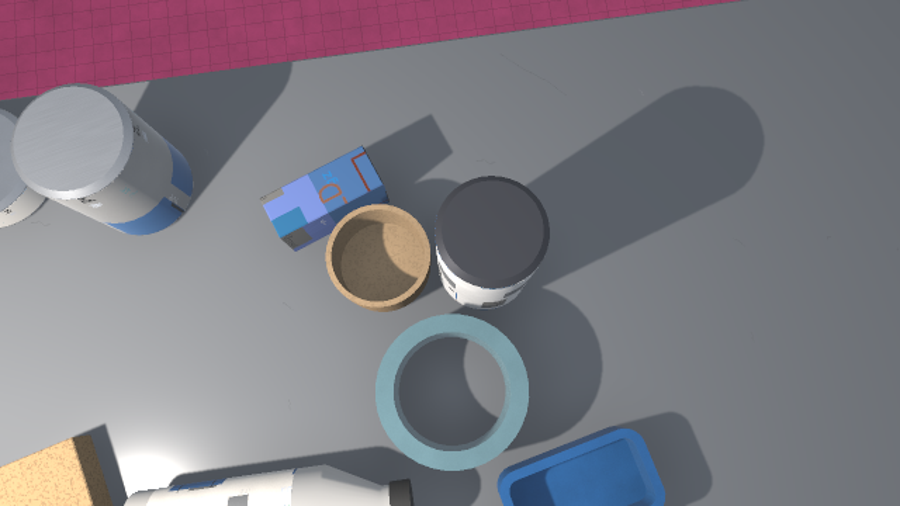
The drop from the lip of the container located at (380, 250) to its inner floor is 3.7 cm.
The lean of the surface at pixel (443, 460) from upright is 90°.
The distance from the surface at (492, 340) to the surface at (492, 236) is 9.2 cm.
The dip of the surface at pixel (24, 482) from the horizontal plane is 0°.
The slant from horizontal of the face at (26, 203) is 90°.
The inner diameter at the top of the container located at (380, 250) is 6.4 cm.
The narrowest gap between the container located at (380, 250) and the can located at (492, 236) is 0.5 cm.
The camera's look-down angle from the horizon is 79°.
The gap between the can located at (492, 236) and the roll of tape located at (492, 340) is 1.0 cm.
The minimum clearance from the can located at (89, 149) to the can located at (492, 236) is 19.0 cm.
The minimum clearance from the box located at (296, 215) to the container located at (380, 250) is 0.5 cm.
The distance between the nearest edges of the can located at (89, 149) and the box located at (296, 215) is 6.5 cm.
